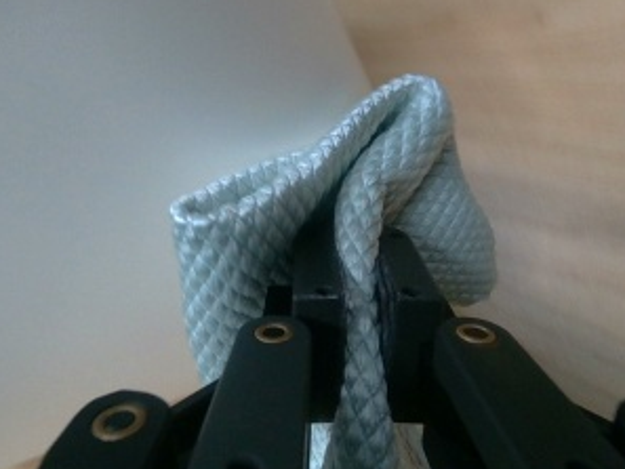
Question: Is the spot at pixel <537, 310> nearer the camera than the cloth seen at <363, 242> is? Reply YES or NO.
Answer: NO

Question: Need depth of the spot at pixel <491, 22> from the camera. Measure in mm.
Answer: About 213 mm.

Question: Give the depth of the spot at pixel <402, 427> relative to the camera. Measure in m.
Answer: 0.082 m from the camera.

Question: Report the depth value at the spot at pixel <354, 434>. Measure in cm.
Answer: Maybe 7.5 cm.

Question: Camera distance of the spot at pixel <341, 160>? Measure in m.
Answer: Estimated at 0.098 m.

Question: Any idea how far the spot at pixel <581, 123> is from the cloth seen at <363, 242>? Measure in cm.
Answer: Roughly 12.3 cm in a straight line.

